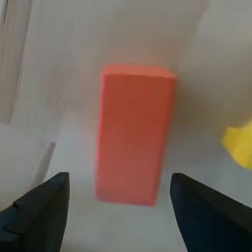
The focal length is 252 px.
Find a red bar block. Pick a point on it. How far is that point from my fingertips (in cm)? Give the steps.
Where the fingertips would meet: at (125, 185), depth: about 11.0 cm
Red bar block: at (134, 133), depth: about 10.4 cm
Forward = object depth - fingertip depth = 10.4 - 11.0 = -0.6 cm
Right of the fingertips: about 0.3 cm
Down from the fingertips: about -2.2 cm
Total distance = sqrt(forward^2 + right^2 + down^2) = sqrt((-0.6)^2 + 0.3^2 + (-2.2)^2) = 2.3 cm
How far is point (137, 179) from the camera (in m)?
0.112
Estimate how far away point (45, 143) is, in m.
0.146
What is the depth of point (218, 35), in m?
0.115
